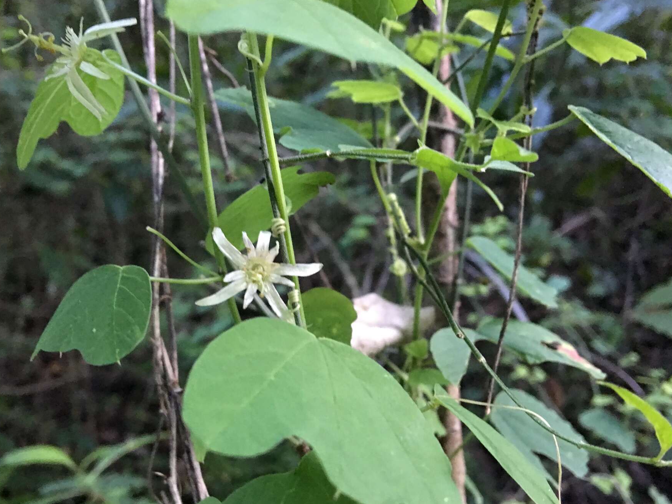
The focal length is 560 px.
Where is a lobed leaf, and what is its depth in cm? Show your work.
Location: (69, 107)
Endpoints: (16, 146), (120, 71)
Apparent size = sqrt((120 - 16)^2 + (146 - 71)^2) = 128 px
Physical size ≈ 4.5 cm
Distance = focal length * physical size / apparent size = 560 * 4.5 / 128 = 19.7 cm
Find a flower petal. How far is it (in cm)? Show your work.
Location: (107, 28)
Endpoints: (84, 36), (135, 20)
Apparent size = sqrt((135 - 84)^2 + (36 - 20)^2) = 53 px
Physical size ≈ 1.5 cm
Distance = focal length * physical size / apparent size = 560 * 1.5 / 53 = 15.8 cm
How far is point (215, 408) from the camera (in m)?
0.114
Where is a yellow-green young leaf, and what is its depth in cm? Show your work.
Location: (320, 417)
Endpoints: (203, 353), (457, 493)
Apparent size = sqrt((457 - 203)^2 + (493 - 353)^2) = 290 px
Physical size ≈ 6.3 cm
Distance = focal length * physical size / apparent size = 560 * 6.3 / 290 = 12.2 cm
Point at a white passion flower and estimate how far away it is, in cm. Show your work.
Location: (74, 57)
Endpoints: (19, 14), (105, 112)
Apparent size = sqrt((105 - 19)^2 + (112 - 14)^2) = 130 px
Physical size ≈ 3.8 cm
Distance = focal length * physical size / apparent size = 560 * 3.8 / 130 = 16.4 cm
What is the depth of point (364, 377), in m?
0.133
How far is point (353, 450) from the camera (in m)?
0.118
